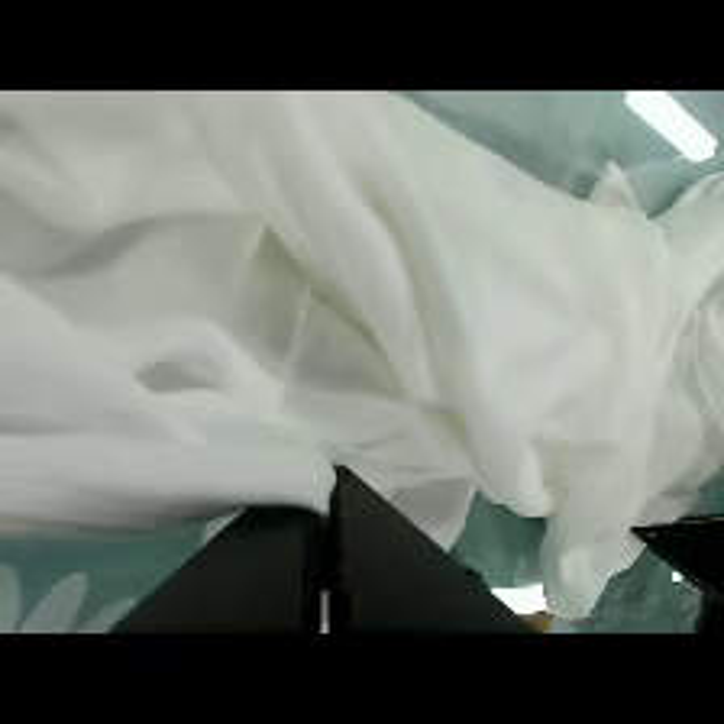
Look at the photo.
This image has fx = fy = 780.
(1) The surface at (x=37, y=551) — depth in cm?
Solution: 20.2cm.
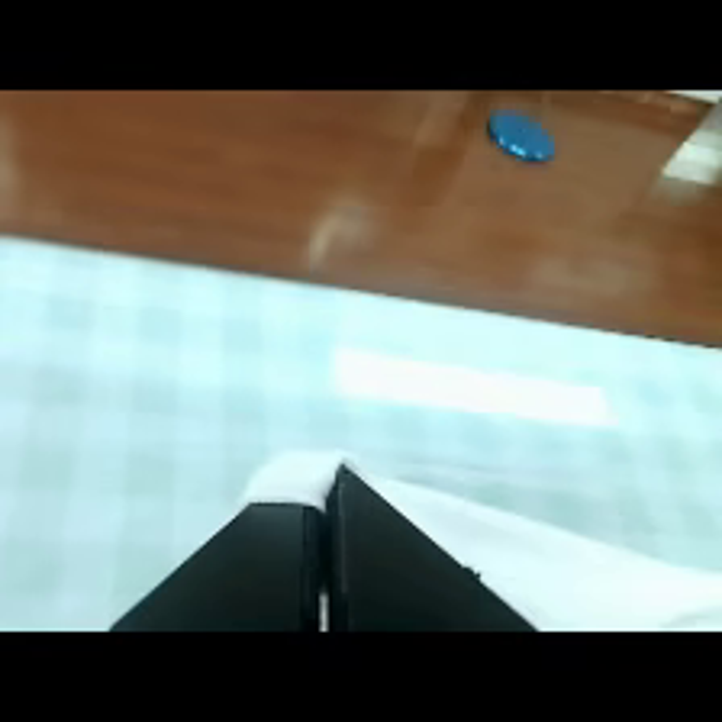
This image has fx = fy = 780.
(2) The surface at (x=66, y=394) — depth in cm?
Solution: 63.2cm.
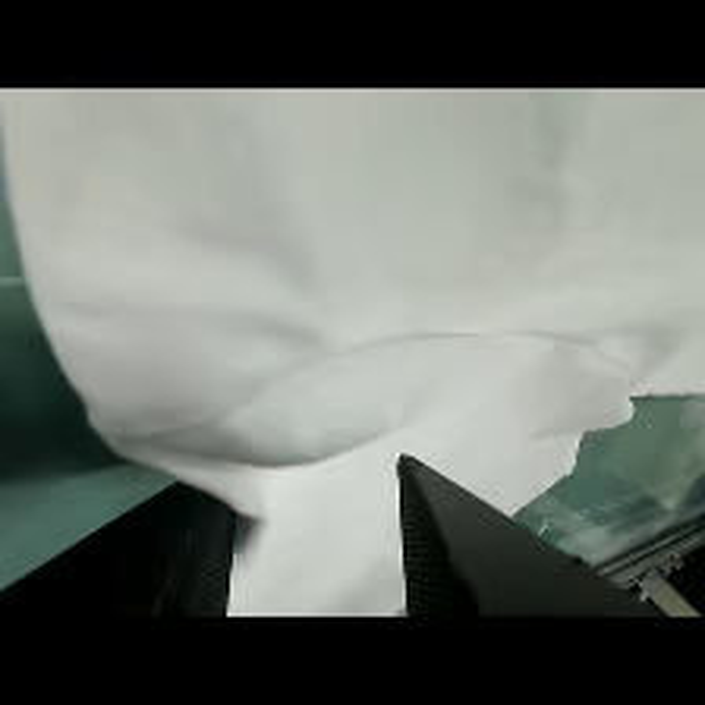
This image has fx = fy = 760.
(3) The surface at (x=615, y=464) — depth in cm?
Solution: 34.3cm.
